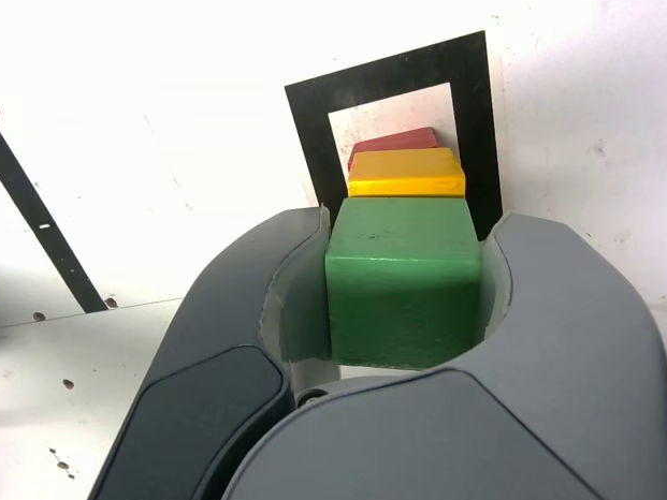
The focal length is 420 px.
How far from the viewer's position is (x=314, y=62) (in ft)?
0.67

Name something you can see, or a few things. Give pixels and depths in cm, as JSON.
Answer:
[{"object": "yellow cube", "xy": [408, 172], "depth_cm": 14.5}, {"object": "green cube", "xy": [404, 281], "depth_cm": 10.6}]

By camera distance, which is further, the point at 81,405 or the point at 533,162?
the point at 81,405

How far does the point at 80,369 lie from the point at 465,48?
1.138 ft

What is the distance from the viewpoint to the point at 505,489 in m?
0.05

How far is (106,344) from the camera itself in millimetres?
309

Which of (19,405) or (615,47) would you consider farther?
(19,405)

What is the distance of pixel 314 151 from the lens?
0.733 ft

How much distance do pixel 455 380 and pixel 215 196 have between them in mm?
206

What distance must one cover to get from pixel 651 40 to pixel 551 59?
0.04 meters

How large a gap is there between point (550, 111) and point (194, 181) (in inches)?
7.47

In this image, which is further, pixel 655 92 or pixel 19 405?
pixel 19 405

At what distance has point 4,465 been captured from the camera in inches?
15.76

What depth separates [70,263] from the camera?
277 mm

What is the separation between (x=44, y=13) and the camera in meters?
0.21

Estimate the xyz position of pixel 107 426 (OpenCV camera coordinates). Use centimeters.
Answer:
(-19.4, 15.2, 35.4)

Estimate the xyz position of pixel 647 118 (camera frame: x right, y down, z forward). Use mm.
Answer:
(148, -62, 198)

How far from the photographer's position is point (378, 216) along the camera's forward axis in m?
0.12
